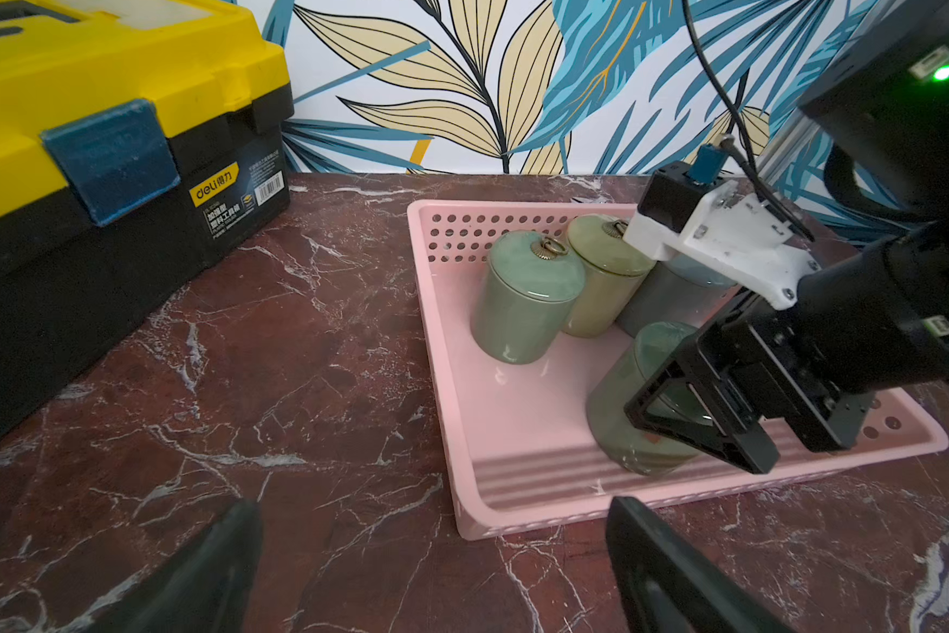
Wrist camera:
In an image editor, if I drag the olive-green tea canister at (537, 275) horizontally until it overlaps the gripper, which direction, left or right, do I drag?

left

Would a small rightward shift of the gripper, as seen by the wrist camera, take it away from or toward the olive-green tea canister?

toward

